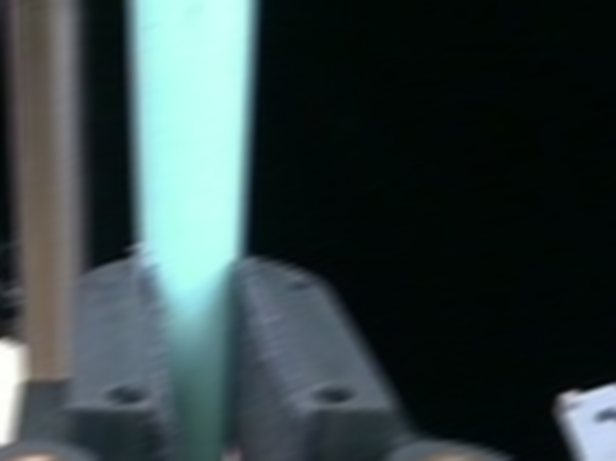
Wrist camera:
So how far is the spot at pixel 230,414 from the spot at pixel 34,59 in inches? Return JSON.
{"estimate_in": 4}

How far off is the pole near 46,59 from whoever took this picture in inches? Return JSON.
{"estimate_in": 7}

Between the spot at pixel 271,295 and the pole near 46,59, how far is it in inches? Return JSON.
{"estimate_in": 4}

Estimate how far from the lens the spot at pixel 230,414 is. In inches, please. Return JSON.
{"estimate_in": 5}

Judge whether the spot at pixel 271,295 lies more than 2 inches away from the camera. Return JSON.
{"estimate": true}

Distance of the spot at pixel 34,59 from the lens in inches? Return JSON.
{"estimate_in": 7}

